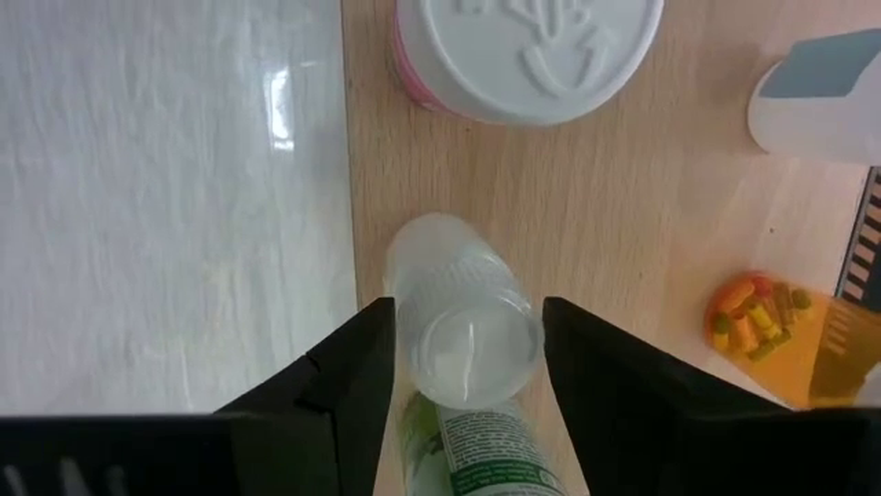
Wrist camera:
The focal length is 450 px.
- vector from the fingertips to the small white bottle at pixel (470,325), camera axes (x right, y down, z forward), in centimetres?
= [-0.4, -0.1, -1.2]
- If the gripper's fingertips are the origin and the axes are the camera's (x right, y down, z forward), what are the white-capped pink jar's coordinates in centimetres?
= [0.2, -4.5, -4.4]
